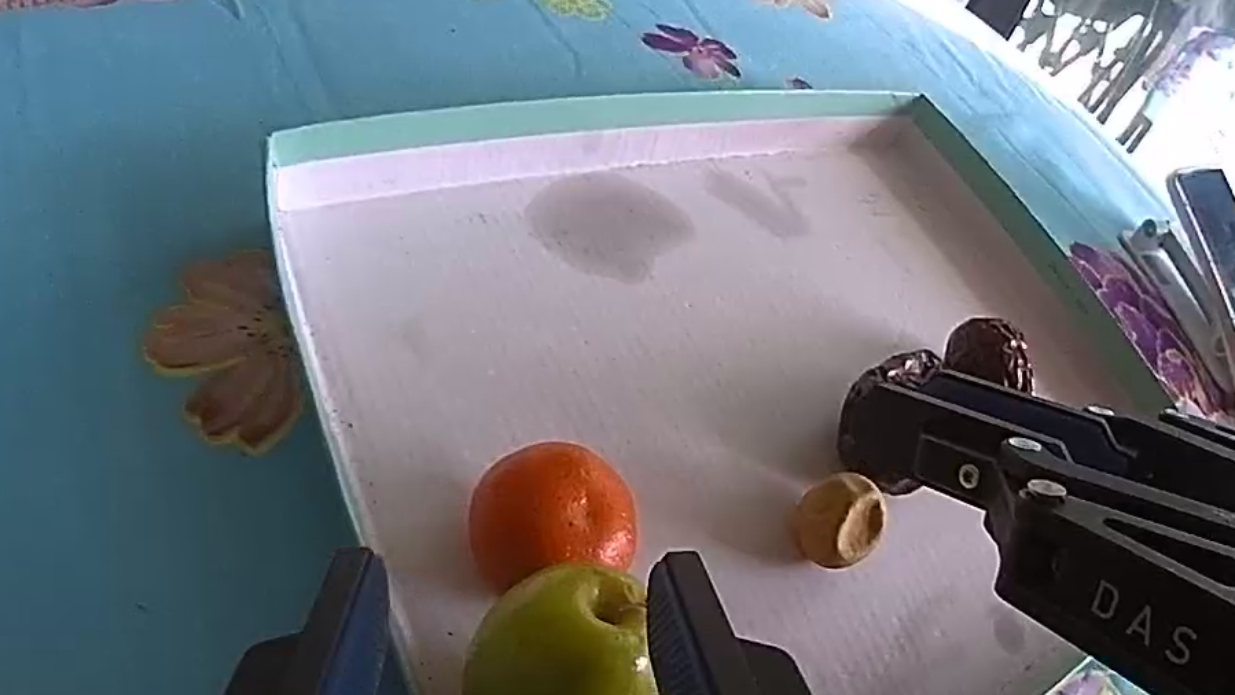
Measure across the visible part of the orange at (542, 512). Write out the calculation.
Physical size ~ 3.8 cm
Edges: (467, 525), (634, 497)
Size in pixels = sqrt((634 - 467)**2 + (525 - 497)**2) = 169 px
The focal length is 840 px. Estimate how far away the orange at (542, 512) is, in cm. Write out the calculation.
Depth = focal length * physical size / size in pixels = 840 * 3.8 / 169 = 18.9 cm
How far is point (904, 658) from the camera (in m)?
0.207
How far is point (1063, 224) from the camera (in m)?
0.358
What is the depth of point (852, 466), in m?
0.232
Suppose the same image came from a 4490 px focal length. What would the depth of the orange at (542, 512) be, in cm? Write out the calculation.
Depth = focal length * physical size / size in pixels = 4490 * 3.8 / 169 = 101.0 cm
